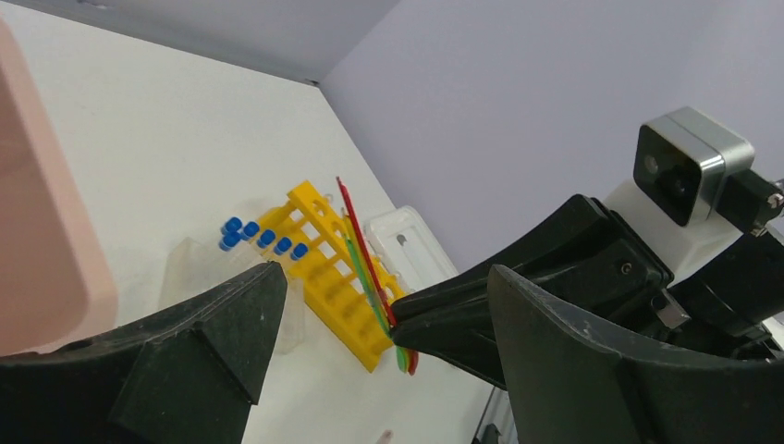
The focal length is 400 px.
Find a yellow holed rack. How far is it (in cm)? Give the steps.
Position in the image: (336, 301)
Edges: (287, 202), (381, 354)
Span in pixels = sqrt((381 - 287)^2 + (354 - 202)^2) = 179 px
Real span: about 22.1 cm
Distance = focal length * real span / span in pixels = 400 * 22.1 / 179 = 49.4 cm
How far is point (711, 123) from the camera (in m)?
0.174
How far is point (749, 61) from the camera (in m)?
0.620
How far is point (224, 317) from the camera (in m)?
0.100
